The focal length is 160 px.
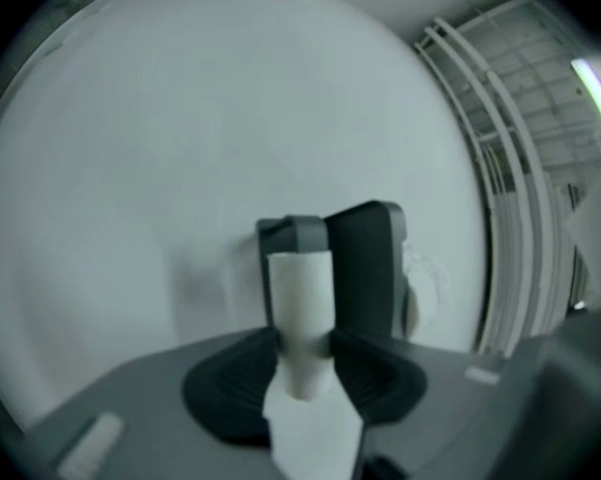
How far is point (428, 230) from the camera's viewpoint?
0.968 ft

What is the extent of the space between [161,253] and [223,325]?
9.2 cm

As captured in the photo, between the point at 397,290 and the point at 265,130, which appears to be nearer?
the point at 397,290

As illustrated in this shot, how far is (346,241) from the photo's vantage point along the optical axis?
5.92 inches

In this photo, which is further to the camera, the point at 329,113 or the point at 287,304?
the point at 329,113

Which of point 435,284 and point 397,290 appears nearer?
point 397,290

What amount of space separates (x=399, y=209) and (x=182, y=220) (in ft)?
0.624

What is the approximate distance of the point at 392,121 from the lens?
285mm

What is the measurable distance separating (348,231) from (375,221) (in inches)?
1.35

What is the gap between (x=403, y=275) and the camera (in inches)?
4.18

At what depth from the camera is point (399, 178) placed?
26.5 centimetres

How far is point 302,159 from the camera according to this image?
187 millimetres

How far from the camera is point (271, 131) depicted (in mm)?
174

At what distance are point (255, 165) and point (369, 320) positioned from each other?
0.196 m

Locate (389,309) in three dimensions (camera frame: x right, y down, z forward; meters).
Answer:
(0.068, 0.053, 0.105)

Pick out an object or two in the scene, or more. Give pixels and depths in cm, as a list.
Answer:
- tube [301,297]: 8.3 cm
- holder [370,269]: 12.4 cm

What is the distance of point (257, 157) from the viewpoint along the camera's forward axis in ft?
0.544

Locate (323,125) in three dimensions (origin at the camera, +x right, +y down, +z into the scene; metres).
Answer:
(0.032, -0.168, 0.204)
